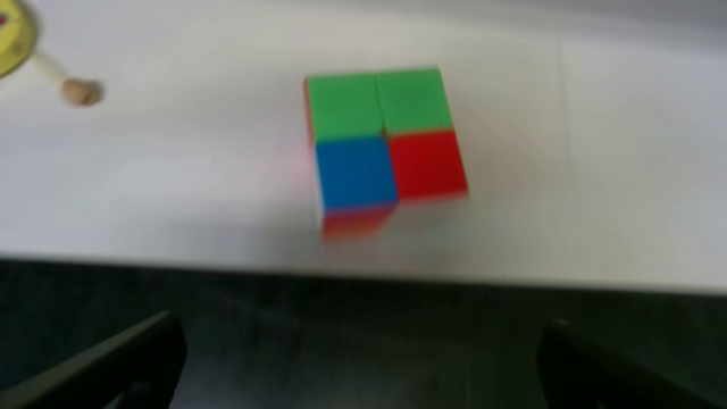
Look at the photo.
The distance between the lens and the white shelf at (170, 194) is 17 cm.
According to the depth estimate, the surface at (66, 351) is 22 cm from the camera.
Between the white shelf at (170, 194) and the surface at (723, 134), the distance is 31 cm.
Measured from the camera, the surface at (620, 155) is 20 cm away.
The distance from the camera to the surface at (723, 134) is 22 cm.
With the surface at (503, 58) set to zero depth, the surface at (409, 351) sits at 4 cm.
